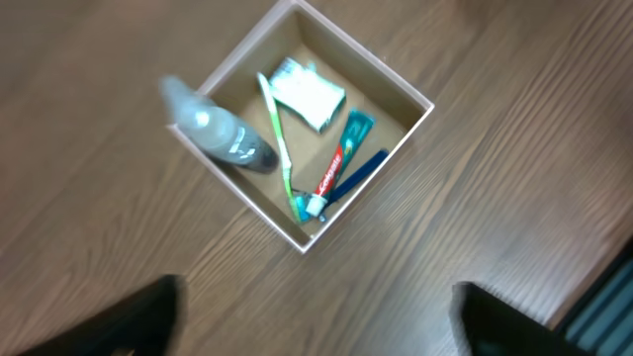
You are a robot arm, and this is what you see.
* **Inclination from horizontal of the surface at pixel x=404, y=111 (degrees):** 90°
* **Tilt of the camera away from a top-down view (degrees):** 7°
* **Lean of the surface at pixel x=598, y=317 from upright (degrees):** 82°
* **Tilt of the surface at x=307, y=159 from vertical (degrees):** 90°
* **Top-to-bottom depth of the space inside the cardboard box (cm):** 10 cm
